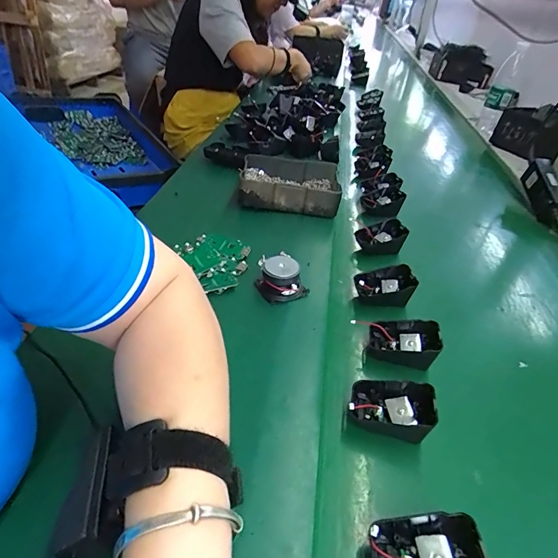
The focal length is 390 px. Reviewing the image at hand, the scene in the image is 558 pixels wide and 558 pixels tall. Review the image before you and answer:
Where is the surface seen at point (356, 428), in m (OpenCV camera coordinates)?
(0.069, 0.134, 0.344)

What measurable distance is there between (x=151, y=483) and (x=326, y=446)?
16.4 cm

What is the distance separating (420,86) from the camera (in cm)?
176.5

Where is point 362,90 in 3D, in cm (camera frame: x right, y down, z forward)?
(30.6, -69.3, 142.2)

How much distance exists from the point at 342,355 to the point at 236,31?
1085mm

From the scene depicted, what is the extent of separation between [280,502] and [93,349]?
20.7 centimetres

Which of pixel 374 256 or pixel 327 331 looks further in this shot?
pixel 374 256

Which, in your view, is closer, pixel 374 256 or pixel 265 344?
pixel 265 344

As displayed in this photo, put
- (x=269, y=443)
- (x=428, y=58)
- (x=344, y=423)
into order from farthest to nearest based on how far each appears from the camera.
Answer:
(x=428, y=58)
(x=344, y=423)
(x=269, y=443)

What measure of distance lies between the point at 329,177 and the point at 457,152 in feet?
2.29

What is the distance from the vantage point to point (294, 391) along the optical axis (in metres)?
0.36

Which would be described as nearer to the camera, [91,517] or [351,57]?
[91,517]

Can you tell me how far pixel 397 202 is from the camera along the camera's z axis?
624 mm

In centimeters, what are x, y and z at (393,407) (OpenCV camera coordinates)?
(10.2, 11.5, 34.4)

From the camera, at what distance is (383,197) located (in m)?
0.65

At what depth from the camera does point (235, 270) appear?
19.10 inches

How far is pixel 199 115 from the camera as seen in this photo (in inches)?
53.20

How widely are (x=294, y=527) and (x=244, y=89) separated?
4.490 feet

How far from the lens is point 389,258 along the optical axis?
56.3 cm

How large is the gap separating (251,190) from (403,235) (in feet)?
0.77

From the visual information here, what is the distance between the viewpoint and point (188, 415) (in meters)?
0.22

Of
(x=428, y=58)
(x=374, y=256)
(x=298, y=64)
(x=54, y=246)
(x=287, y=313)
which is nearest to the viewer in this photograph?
(x=54, y=246)

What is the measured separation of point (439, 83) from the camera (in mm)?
1703
